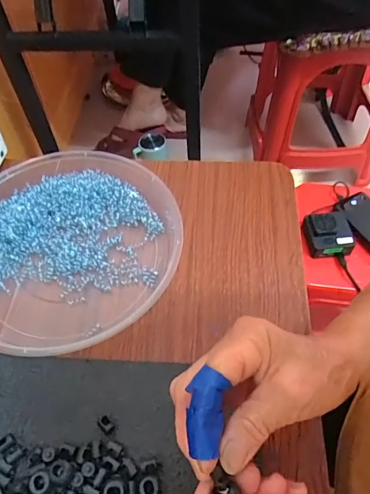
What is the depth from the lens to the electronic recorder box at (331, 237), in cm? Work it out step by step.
Edge pixels: (303, 234), (353, 234)
Actual size across the line of sight ≈ 8.9 cm
Size in the image = 353 − 303 = 50 px
Focal length ≈ 400 px
Distance = focal length × actual size / size in the image = 400 × 8.9 / 50 = 71.2 cm
